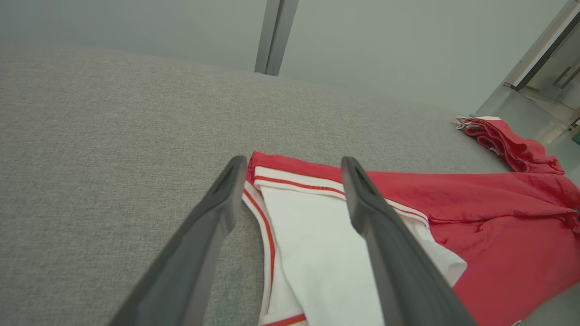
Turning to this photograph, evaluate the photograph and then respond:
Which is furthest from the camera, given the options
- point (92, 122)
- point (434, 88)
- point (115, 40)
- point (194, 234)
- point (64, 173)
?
point (434, 88)

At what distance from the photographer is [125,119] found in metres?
0.22

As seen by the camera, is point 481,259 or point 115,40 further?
point 115,40

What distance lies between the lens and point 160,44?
0.58 m

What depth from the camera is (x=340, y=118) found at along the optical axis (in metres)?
0.34

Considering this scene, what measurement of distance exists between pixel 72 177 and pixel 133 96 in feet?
0.39

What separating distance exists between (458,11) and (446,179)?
726 mm

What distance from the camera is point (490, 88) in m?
0.96

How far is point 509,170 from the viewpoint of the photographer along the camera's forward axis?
0.39 m

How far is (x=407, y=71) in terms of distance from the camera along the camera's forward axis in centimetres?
80.8

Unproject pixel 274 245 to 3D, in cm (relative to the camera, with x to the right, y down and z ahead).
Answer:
(-1.1, 6.1, 17.7)

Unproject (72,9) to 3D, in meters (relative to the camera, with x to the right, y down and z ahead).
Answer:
(-0.496, -0.349, 0.479)

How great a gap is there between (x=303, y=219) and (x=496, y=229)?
227mm

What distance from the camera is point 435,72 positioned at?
2.755 feet

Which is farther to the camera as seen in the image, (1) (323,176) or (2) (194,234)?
(1) (323,176)

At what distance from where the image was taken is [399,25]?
26.89 inches

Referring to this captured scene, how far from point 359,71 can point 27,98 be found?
779 mm

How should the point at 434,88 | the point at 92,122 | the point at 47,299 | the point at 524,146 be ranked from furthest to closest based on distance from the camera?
1. the point at 434,88
2. the point at 524,146
3. the point at 92,122
4. the point at 47,299

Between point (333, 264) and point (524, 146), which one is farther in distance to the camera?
point (524, 146)

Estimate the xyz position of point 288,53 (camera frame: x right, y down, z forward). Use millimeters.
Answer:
(-3, -325, 675)

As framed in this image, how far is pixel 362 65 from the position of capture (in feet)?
2.47

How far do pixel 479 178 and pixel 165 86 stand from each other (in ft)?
1.36
